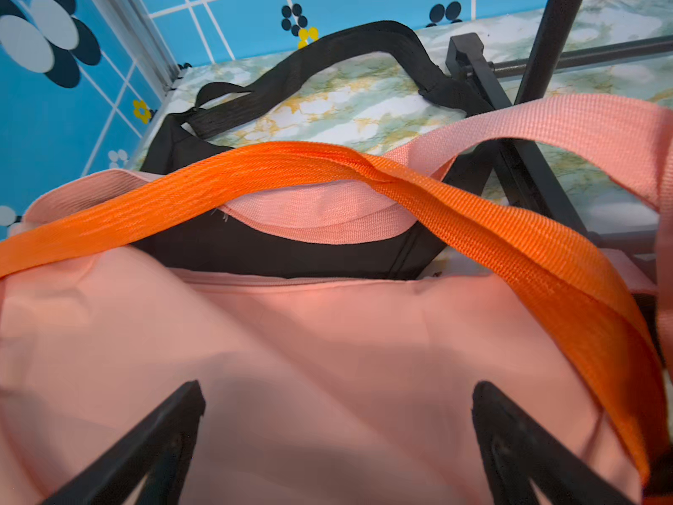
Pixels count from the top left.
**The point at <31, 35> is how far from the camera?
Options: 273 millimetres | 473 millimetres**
273 millimetres

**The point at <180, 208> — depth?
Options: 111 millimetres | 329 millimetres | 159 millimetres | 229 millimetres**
159 millimetres

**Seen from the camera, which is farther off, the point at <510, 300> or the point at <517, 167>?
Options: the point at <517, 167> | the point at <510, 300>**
the point at <517, 167>

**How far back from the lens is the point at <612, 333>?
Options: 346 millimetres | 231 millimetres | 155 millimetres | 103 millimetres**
103 millimetres

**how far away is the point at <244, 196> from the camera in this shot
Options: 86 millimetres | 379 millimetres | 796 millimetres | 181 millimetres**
181 millimetres

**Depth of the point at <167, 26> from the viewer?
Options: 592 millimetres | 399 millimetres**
399 millimetres

